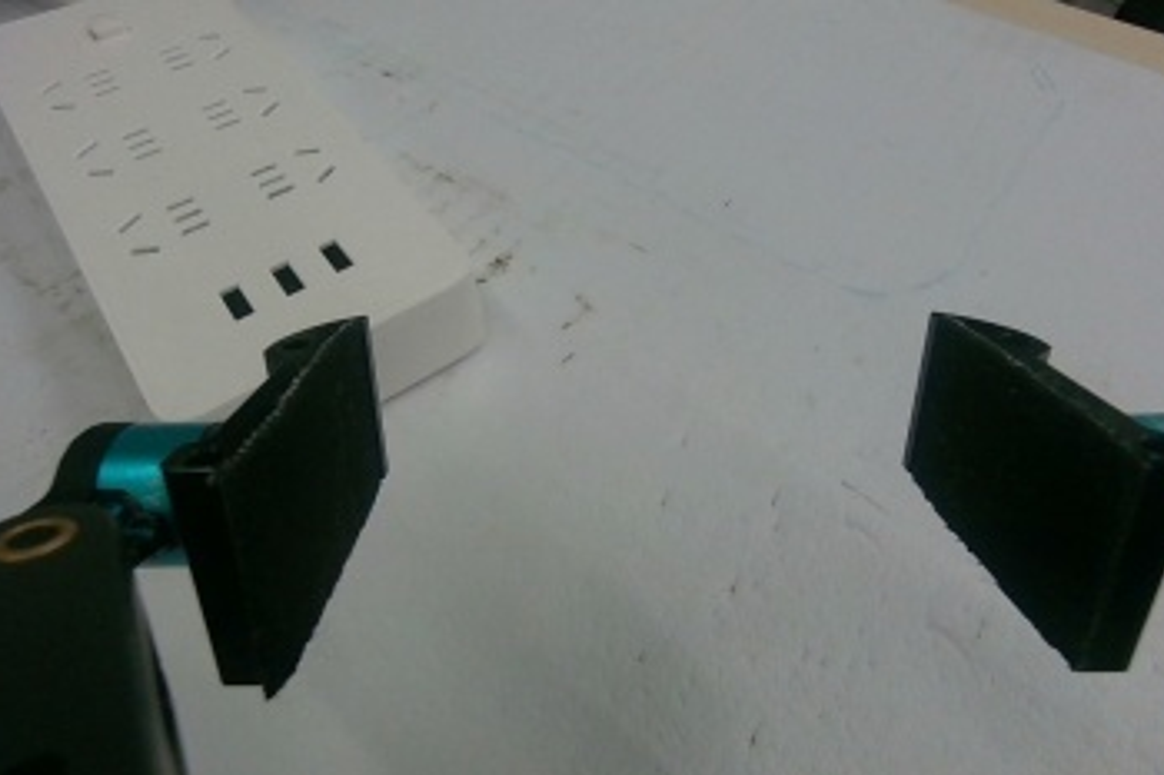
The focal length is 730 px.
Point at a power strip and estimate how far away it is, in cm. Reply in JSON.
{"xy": [254, 234], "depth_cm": 19.9}
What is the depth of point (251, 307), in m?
0.184
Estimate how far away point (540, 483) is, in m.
0.188
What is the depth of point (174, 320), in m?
0.181
